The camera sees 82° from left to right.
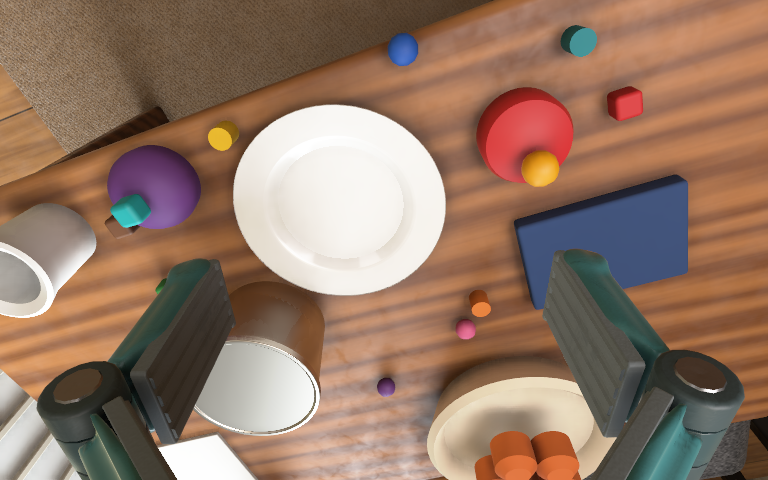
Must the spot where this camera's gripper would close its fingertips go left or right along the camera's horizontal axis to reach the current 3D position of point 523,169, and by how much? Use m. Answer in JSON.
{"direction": "right", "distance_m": 0.144}

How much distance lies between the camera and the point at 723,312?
0.647m

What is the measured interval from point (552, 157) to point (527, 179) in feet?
0.105

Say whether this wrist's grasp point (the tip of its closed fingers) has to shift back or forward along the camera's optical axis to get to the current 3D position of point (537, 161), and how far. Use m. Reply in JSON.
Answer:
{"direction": "forward", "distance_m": 0.313}

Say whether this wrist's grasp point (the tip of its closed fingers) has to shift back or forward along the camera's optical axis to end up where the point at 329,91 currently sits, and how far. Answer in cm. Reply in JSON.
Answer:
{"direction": "forward", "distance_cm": 35.8}

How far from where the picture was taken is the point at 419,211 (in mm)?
551

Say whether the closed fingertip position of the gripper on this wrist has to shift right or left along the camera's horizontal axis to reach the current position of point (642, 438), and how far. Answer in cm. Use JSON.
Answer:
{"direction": "right", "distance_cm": 4.3}

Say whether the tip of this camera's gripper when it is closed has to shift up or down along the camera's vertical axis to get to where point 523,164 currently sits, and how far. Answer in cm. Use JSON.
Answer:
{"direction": "up", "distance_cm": 9.2}

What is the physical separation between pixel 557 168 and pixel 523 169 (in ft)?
0.108

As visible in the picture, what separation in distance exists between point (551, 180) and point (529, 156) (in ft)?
0.109

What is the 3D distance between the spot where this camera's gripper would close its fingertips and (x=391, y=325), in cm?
54.5

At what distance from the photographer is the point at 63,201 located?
1.867 feet

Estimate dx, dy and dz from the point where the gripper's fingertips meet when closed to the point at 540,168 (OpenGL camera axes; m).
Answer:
(0.156, 0.086, -0.311)

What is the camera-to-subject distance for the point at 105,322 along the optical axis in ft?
2.209

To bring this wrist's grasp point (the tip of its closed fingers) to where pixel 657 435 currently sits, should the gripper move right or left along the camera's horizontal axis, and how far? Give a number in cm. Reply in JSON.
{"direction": "right", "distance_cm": 4.6}

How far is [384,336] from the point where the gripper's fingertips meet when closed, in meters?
0.561

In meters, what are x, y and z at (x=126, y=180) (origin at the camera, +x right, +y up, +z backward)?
(-0.286, 0.066, -0.495)

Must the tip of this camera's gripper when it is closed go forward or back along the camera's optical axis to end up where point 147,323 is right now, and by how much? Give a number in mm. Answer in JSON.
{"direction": "back", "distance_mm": 30}

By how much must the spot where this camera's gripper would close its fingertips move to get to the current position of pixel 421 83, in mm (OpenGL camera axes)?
(40, 185, -353)

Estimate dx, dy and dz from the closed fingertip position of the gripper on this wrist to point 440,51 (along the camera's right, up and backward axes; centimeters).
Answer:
(5.9, 21.3, -33.6)
